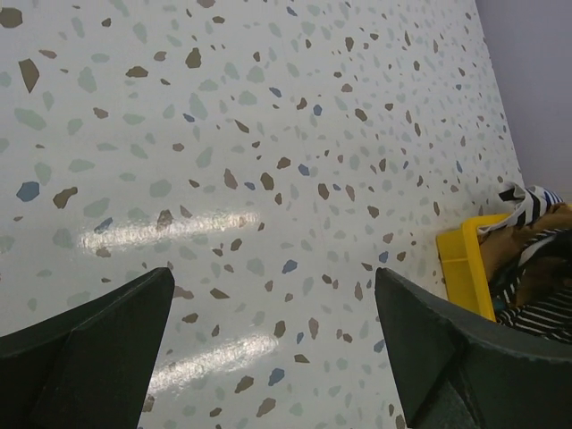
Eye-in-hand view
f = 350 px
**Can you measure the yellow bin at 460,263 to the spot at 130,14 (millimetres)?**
My estimate is 460 millimetres.

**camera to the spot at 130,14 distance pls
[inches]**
12.3 inches, roughly.

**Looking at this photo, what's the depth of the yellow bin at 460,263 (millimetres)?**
The camera is 451 millimetres from the yellow bin at 460,263.

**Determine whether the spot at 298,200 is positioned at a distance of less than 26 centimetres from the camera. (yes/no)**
no

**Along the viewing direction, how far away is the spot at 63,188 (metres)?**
That's 0.259 metres.

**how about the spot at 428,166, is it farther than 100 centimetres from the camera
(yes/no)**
no

